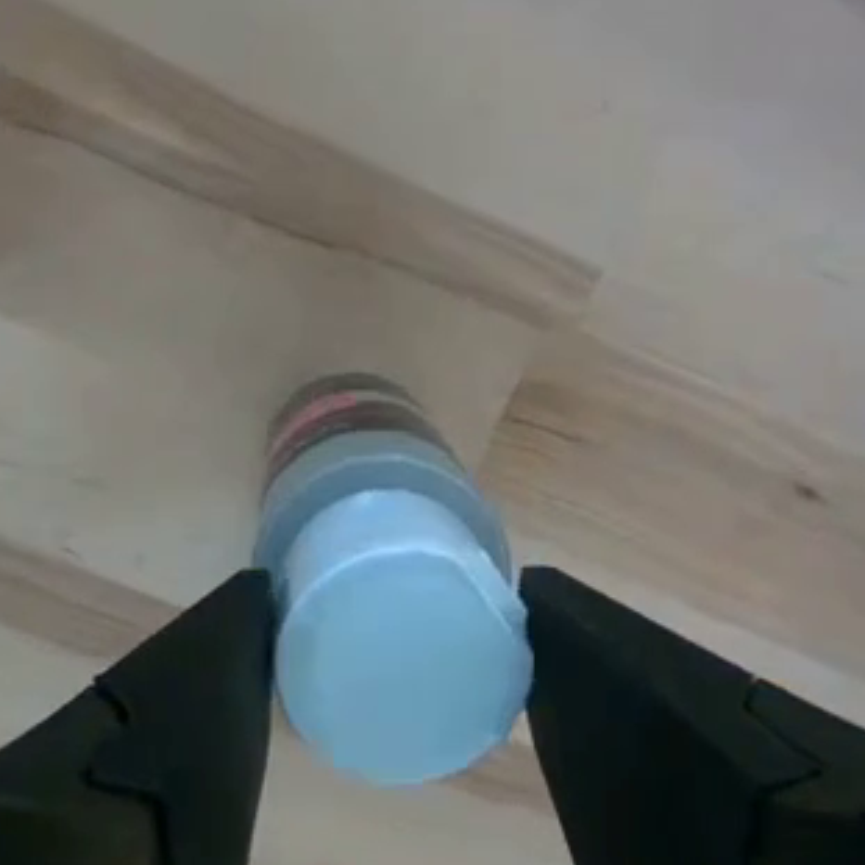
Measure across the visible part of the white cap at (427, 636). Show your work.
Real size ≈ 2.5 cm
Endpoints: (279, 636), (524, 636)
Size in the image = 524 - 279 = 245 px
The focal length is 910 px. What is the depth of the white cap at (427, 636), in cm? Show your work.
Distance = focal length * real size / size in the image = 910 * 2.5 / 245 = 9.3 cm
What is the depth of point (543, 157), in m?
0.174
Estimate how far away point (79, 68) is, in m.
0.170
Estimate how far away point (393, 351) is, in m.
0.183
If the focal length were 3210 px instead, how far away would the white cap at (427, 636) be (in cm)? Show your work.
Distance = focal length * real size / size in the image = 3210 * 2.5 / 245 = 32.8 cm
